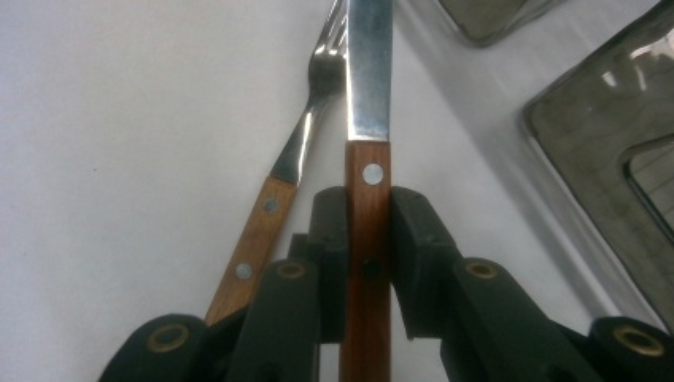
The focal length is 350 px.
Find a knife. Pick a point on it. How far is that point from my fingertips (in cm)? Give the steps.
Where the fingertips would meet: pixel (363, 211), depth ~ 11.2 cm
Knife: pixel (366, 346), depth ~ 8.3 cm
Ahead = object depth - fingertip depth = 8.3 - 11.2 = -2.9 cm
Right of the fingertips ~ -0.2 cm
Down from the fingertips ~ 3.1 cm
Total distance = sqrt(ahead**2 + right**2 + down**2) = sqrt((-2.9)**2 + (-0.2)**2 + 3.1**2) = 4.2 cm
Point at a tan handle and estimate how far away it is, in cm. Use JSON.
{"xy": [256, 244], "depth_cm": 13.4}
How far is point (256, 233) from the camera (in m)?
0.135
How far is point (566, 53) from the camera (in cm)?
16.1
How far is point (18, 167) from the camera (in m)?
0.149
